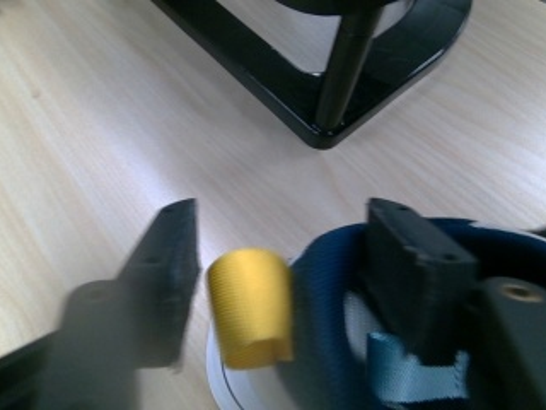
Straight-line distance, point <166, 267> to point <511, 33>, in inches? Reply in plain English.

Best guess: 12.2 in.

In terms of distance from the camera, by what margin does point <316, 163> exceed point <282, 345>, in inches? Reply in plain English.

Point <316, 163> is farther by 5.0 in.

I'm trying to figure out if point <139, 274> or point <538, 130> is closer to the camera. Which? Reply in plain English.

Point <139, 274> is closer to the camera.

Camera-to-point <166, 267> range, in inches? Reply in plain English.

I'd estimate 2.8 in.

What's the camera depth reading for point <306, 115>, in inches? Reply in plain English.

8.5 in, roughly.

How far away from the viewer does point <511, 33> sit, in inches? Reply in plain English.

Somewhere near 10.8 in.

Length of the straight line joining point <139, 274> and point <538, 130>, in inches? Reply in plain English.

The distance is about 10.2 in.

